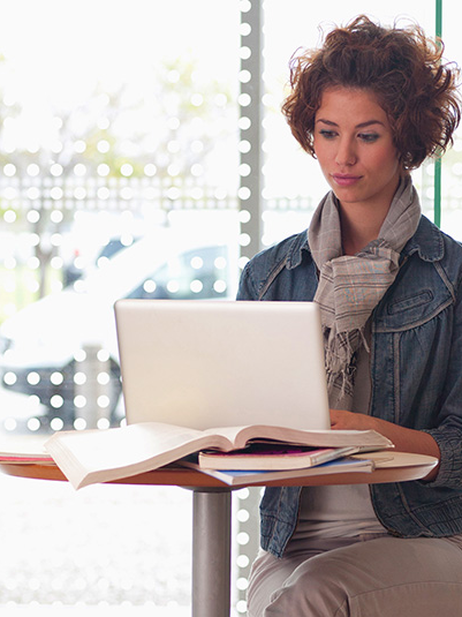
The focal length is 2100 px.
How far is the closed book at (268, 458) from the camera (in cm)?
281.5
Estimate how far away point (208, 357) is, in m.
2.96
